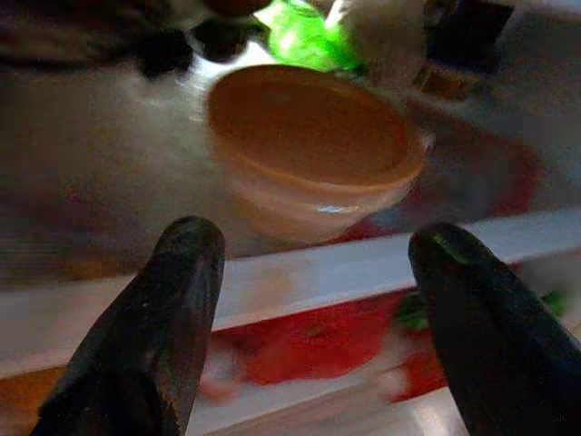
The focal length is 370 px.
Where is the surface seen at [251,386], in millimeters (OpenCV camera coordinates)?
(-42, 162, 347)

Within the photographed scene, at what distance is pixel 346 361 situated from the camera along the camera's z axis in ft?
1.115

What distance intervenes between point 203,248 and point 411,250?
5.8cm

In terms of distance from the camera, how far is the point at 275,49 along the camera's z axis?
385mm

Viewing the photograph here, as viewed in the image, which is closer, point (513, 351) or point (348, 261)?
point (513, 351)

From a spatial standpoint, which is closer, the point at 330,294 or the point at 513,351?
the point at 513,351

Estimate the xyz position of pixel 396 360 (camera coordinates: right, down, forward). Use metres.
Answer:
(0.098, 0.141, 0.358)

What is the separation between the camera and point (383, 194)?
7.12 inches

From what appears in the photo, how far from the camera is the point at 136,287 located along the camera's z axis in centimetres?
6.7

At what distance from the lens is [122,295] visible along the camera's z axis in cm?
6.6

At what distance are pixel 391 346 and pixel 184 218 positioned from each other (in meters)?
0.306

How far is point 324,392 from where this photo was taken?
363mm

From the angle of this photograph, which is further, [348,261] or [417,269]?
[348,261]

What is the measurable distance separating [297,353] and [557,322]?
30.3cm

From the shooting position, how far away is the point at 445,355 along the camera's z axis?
0.279ft

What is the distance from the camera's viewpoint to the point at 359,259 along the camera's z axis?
0.208 metres

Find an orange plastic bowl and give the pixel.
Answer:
(313, 150)
